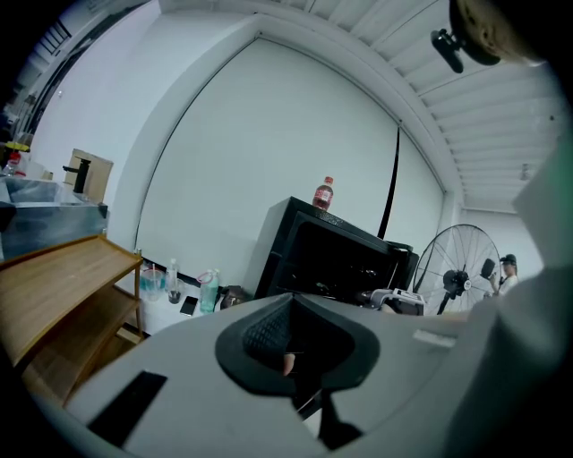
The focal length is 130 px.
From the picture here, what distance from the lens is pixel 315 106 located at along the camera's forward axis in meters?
0.79

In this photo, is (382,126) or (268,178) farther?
(382,126)

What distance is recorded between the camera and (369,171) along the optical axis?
966 millimetres

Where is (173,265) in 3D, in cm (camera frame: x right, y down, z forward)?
(-62.9, 20.2, 59.3)

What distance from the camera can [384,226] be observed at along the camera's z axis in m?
1.07

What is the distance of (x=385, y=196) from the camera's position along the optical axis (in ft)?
3.44

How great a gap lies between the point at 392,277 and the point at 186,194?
3.205 ft

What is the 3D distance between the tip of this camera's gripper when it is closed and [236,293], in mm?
704

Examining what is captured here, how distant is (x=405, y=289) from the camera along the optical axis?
29.4 centimetres

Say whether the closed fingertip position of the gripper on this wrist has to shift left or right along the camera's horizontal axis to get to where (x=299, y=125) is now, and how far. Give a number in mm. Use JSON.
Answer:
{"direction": "right", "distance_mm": 65}

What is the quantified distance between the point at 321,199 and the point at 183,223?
72.1cm

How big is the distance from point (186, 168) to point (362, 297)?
95.0 centimetres

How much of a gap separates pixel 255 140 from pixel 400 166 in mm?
1439

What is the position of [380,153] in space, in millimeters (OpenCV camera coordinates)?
(845, -687, 1002)

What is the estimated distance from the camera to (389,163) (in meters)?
1.04

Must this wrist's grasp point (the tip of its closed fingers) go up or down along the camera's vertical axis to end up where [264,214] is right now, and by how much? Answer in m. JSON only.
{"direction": "up", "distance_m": 0.134}

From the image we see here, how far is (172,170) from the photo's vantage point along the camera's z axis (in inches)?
23.35

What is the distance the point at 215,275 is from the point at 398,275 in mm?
763

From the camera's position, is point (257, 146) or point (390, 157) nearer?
point (257, 146)

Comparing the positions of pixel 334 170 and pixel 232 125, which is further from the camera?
pixel 334 170

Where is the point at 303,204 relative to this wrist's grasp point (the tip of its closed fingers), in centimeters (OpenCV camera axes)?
(2.1, -9.8, 13.9)

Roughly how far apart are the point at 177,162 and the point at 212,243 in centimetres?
51.7

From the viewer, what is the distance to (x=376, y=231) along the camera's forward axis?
104.6 cm

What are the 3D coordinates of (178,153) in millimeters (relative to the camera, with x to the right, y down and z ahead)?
(-633, -433, 592)

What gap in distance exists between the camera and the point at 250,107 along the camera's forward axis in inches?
26.45
